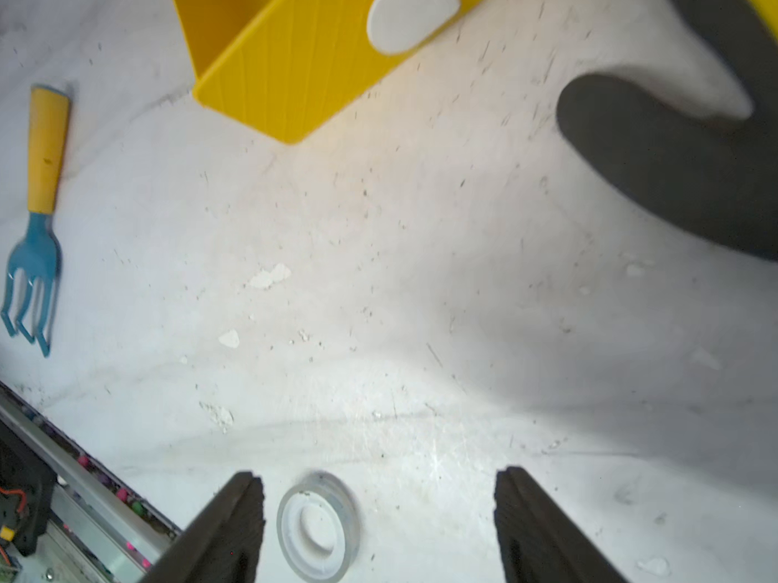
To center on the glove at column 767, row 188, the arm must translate right.
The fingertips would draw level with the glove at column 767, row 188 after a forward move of two inches.
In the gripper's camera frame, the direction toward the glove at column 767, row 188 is up.
